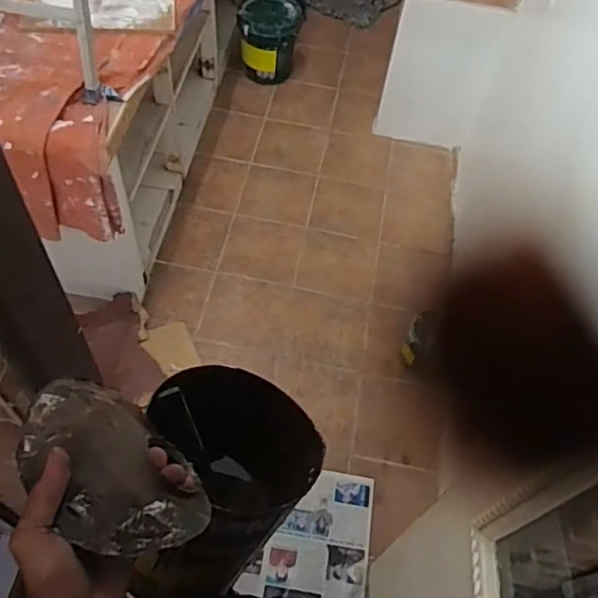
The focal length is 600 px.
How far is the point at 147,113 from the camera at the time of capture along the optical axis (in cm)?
219.3

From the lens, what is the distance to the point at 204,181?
2815 mm

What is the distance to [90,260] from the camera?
6.846 feet

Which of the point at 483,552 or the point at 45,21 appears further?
the point at 45,21

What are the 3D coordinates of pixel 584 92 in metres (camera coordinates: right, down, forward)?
(0.786, -0.569, 1.657)

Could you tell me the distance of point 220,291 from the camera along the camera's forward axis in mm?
2456

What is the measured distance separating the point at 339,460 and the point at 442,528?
0.487 metres

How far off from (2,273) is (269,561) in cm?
150.7

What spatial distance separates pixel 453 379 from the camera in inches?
87.13

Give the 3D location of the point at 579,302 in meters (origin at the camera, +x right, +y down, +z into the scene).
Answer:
(0.822, 0.011, 1.764)

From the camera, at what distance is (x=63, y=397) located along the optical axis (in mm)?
454

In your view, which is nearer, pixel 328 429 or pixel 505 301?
pixel 505 301

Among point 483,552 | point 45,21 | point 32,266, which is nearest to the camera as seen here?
point 32,266

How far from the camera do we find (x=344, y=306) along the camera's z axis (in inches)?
97.88

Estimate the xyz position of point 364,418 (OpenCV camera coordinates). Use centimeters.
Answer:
(24.5, 44.5, 223.6)

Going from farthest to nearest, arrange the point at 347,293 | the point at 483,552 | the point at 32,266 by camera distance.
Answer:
the point at 347,293 > the point at 483,552 > the point at 32,266

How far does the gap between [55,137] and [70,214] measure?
9.05 inches

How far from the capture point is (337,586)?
1.886 meters

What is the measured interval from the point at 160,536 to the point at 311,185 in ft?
8.511

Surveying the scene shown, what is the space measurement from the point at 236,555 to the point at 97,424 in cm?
20.5

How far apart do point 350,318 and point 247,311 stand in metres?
0.426

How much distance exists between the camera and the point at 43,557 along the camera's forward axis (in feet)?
1.212

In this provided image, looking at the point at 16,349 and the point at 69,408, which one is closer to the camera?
the point at 69,408
